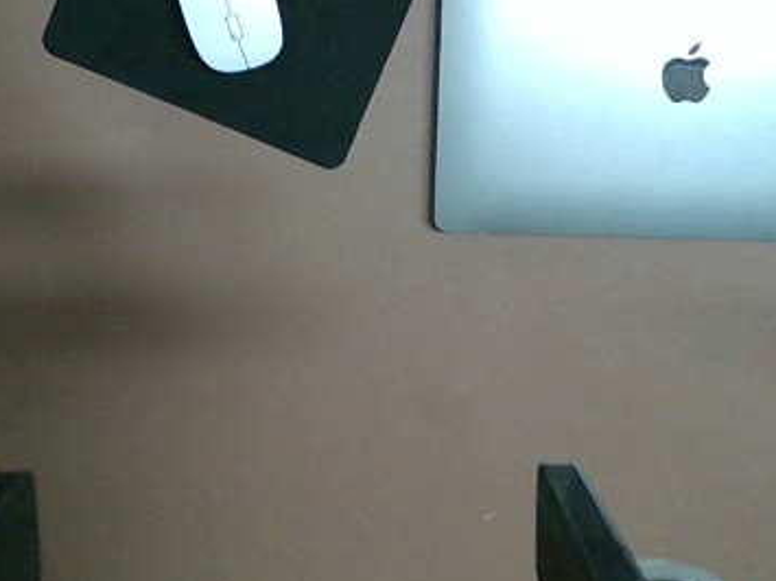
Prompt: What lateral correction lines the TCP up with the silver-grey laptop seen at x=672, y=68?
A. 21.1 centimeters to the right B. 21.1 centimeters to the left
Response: A. 21.1 centimeters to the right

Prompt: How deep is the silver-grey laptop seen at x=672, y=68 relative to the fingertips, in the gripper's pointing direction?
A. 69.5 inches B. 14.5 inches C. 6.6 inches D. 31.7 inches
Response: B. 14.5 inches

